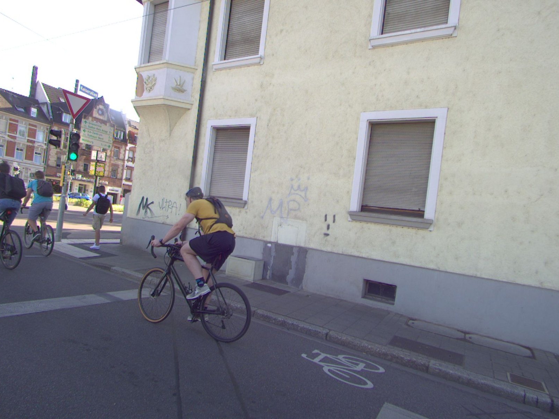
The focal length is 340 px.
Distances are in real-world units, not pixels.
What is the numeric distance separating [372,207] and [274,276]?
2511mm

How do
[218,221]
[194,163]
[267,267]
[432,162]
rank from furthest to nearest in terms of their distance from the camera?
[194,163], [267,267], [432,162], [218,221]

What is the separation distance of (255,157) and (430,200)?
385 centimetres

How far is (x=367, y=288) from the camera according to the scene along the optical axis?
673 centimetres

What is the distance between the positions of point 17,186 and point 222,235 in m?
4.55

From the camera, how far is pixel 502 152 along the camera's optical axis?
5770 mm

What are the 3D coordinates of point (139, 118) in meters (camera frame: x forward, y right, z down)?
(10.10, -4.15, -2.57)

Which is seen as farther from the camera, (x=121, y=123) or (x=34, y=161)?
(x=121, y=123)

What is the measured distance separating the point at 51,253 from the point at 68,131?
192 ft

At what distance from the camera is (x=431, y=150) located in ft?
21.1

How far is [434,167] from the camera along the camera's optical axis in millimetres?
6232

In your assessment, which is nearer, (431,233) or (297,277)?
(431,233)

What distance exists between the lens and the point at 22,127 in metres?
50.6

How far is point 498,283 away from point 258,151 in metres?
5.27

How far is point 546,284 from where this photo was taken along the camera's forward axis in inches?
211

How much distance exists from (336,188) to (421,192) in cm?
158

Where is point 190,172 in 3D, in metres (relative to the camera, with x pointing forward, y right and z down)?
(9.10, -2.36, -0.94)

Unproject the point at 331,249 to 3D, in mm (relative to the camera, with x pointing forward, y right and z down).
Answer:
(7041, 1046, 783)

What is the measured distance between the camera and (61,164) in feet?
183

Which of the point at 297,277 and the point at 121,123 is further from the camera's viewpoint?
the point at 121,123

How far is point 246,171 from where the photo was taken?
27.1 ft

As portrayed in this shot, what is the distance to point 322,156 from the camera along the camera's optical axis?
7.26 metres

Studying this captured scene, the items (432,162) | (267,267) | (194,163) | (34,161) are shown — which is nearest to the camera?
(432,162)
